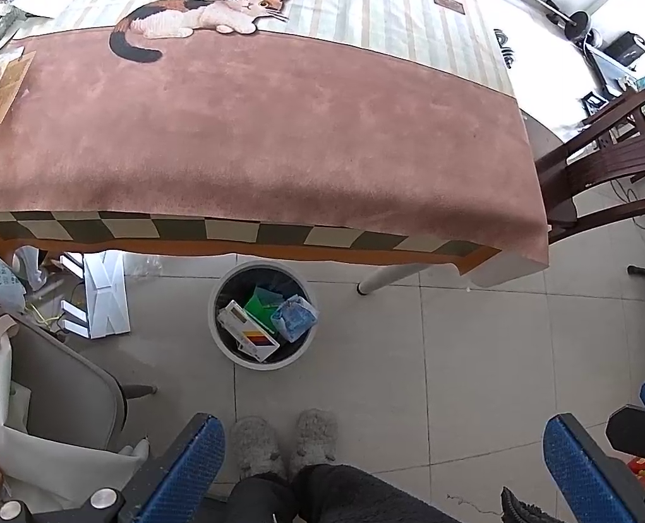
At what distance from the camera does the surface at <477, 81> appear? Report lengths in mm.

565 millimetres

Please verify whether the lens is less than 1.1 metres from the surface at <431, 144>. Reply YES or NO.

YES

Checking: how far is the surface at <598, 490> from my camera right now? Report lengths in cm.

6.7 centimetres

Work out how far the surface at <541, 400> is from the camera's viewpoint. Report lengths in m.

1.200 metres

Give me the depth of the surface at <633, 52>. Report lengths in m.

2.063 metres

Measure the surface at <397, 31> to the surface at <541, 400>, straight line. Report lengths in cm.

130.0 centimetres

